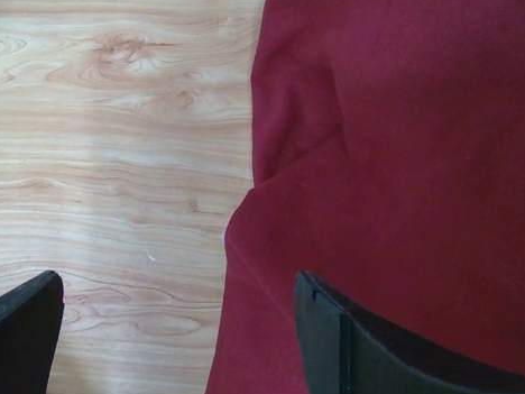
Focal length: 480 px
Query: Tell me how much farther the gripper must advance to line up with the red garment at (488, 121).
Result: 5.0 cm
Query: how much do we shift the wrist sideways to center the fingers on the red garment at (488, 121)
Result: 10.6 cm right
